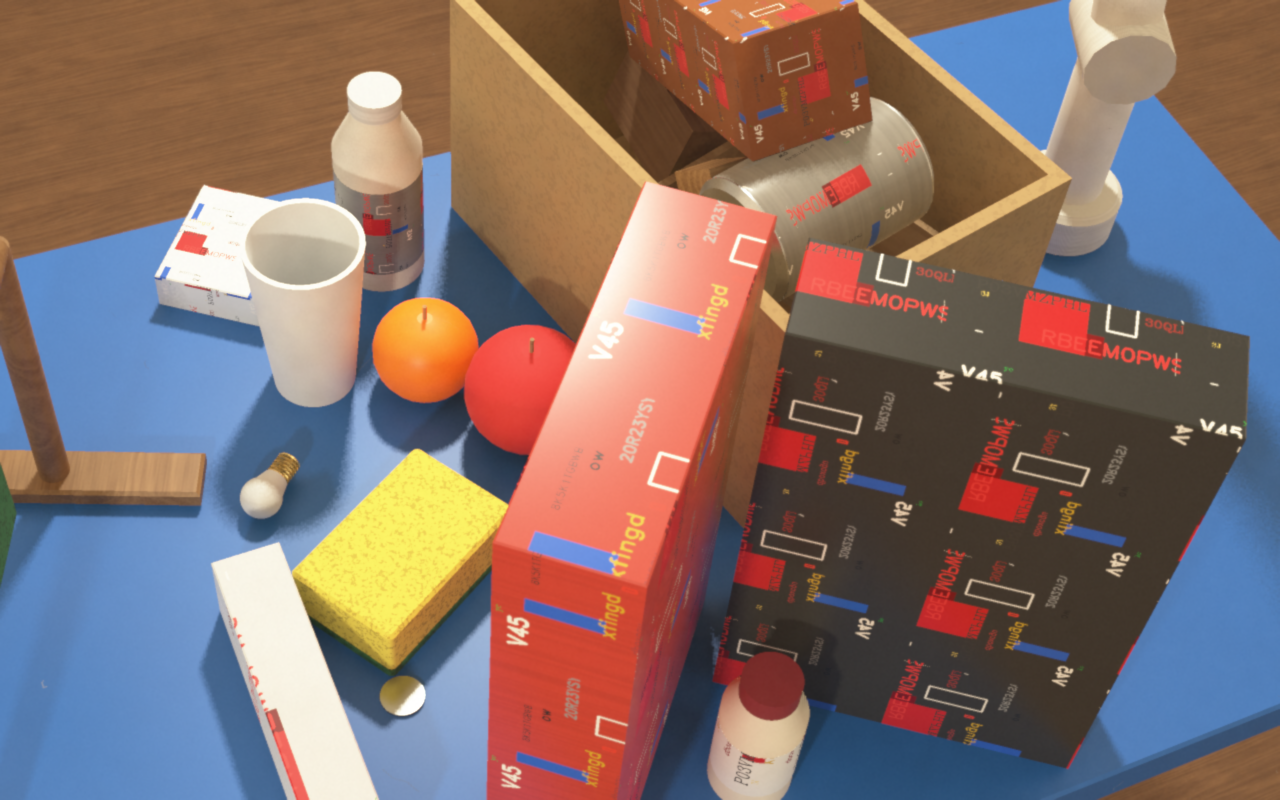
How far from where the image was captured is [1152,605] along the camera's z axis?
850 millimetres

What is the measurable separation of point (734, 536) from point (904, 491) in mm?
232

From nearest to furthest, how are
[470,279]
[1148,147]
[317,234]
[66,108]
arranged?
[317,234]
[470,279]
[1148,147]
[66,108]

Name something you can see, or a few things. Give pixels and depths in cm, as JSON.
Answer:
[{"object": "coin", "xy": [402, 696], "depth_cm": 96.8}, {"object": "can", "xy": [834, 190], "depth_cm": 96.7}]

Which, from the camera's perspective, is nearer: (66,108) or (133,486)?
(133,486)

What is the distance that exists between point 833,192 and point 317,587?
33.4 cm

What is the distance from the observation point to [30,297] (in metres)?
1.118

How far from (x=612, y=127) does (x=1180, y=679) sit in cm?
50.0

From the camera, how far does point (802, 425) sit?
810mm

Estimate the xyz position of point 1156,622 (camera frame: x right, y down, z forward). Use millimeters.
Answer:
(285, 123, 1034)

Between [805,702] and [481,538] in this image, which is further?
[481,538]

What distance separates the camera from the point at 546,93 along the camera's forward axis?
1015 mm

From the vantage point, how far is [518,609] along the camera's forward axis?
2.304 ft

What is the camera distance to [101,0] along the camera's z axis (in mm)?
2410

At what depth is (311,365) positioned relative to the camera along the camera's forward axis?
1048 mm

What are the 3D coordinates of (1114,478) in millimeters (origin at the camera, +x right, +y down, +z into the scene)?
(200, 33, 789)

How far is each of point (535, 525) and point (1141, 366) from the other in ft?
0.879

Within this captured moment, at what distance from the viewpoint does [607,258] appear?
1.043m
